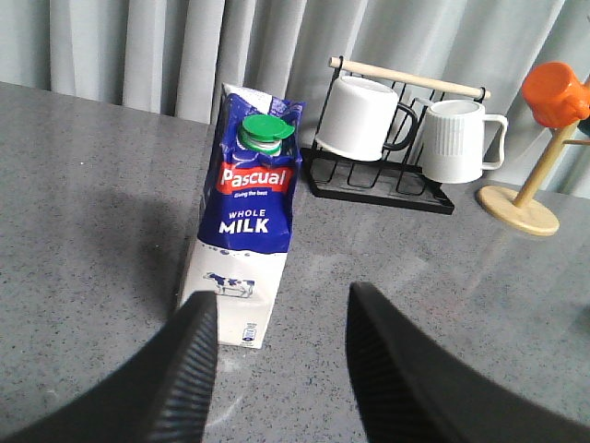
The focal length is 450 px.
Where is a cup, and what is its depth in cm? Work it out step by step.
Pixel: (454, 122)
Edges: (460, 182), (468, 100)
Size in pixels = sqrt((468 - 460)^2 + (182 - 100)^2) = 82 px
Physical size ≈ 11.5 cm
Distance = focal length * physical size / size in pixels = 450 * 11.5 / 82 = 63.1 cm
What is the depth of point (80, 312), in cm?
37.0
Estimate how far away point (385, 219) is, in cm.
63.9
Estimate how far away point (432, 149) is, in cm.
64.5
